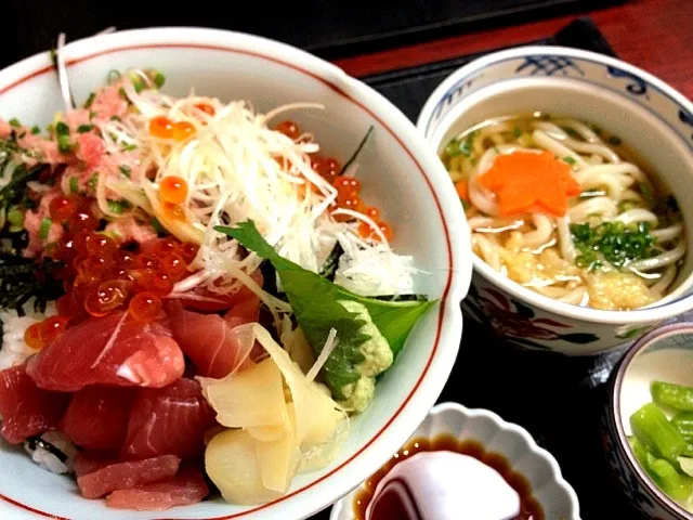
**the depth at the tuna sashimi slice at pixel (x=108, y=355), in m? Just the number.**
0.306

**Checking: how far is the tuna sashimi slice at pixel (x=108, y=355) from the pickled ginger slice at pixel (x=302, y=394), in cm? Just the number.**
5.8

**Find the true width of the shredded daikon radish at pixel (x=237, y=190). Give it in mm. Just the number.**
74

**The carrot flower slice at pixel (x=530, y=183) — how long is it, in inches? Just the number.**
1.6

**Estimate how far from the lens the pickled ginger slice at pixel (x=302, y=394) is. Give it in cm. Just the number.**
30.5

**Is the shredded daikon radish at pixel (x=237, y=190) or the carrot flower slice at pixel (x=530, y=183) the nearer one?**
shredded daikon radish

